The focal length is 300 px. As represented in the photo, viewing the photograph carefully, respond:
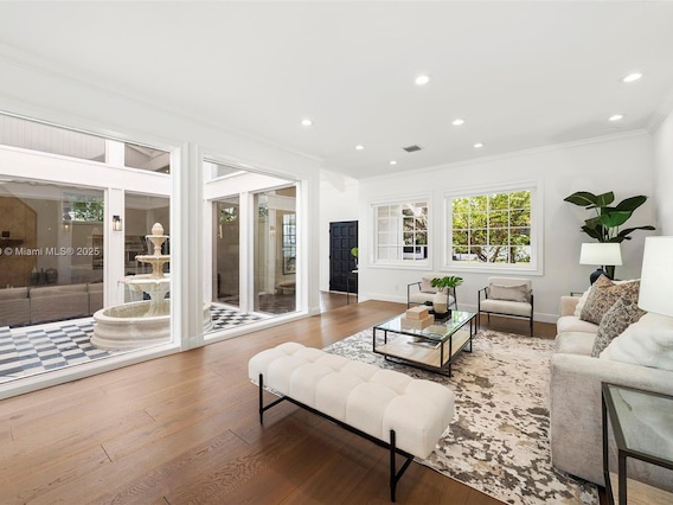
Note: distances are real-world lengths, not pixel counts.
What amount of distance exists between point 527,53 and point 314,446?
333 cm

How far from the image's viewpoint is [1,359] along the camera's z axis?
291cm

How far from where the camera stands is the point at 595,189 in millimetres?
4572

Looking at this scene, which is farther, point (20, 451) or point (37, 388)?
point (37, 388)

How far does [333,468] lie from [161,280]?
3323 mm

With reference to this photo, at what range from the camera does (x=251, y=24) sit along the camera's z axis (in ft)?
6.99

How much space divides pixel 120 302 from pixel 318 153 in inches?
144

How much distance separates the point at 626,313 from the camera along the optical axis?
1968 millimetres

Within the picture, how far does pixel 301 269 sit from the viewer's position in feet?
17.4

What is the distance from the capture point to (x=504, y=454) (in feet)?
6.02

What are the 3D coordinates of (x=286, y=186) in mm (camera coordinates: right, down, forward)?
(-928, -1192, 5480)

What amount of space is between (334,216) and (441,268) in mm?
3734

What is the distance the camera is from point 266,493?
4.97 feet

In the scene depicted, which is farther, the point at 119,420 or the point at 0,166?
the point at 0,166

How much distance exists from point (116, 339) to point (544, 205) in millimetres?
6337

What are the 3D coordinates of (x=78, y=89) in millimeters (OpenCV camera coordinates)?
(-2373, -1495, 2709)

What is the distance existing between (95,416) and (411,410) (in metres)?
2.26

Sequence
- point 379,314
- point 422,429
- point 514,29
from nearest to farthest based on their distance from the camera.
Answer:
point 422,429 < point 514,29 < point 379,314

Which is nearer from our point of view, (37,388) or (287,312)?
(37,388)

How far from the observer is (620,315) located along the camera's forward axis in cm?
199

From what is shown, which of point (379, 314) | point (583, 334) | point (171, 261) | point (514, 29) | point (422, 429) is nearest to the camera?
point (422, 429)

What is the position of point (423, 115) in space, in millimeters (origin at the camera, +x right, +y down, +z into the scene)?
(1032, -1637, 3670)

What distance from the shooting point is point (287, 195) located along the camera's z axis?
18.5 ft
